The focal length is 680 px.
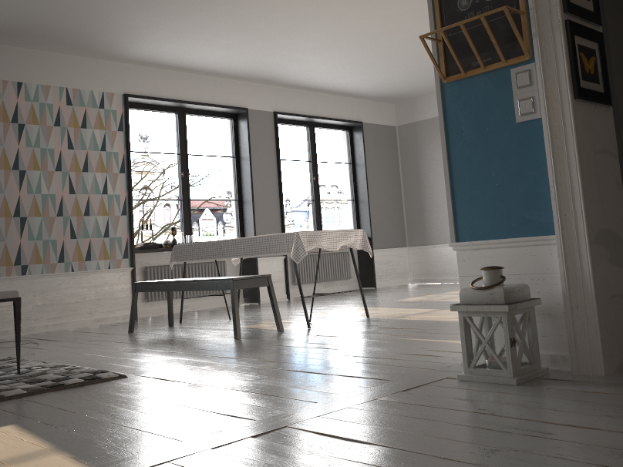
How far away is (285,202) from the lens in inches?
1999

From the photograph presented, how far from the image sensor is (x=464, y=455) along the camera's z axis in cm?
197

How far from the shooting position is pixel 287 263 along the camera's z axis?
30.9ft

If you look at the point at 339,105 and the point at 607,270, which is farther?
the point at 339,105

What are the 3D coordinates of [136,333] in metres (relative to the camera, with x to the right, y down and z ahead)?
(-1.59, 0.90, 6.30)

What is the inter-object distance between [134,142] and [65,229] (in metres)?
36.6

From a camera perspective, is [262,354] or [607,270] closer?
[607,270]

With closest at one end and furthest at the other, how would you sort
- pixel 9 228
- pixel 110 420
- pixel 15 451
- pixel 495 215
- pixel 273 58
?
pixel 15 451
pixel 110 420
pixel 495 215
pixel 9 228
pixel 273 58

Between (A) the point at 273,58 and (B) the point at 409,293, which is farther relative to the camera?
(B) the point at 409,293

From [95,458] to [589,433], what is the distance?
1.52 metres

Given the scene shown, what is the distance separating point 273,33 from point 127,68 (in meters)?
1.92

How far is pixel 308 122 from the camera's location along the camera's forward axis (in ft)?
33.5

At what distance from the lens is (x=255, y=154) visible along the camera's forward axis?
922 cm

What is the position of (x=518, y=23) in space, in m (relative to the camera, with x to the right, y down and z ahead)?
(0.97, -0.98, 3.11)

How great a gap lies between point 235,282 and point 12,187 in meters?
3.13

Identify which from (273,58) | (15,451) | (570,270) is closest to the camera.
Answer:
(15,451)

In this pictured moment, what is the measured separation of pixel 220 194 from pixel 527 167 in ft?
145

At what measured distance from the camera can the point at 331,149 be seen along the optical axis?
54.6 meters

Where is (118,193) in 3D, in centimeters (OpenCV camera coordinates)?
(-221, -46, 780)

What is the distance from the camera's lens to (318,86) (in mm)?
9747

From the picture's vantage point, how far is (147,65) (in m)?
8.08

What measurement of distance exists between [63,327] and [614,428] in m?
6.25

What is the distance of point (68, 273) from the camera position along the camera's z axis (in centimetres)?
732
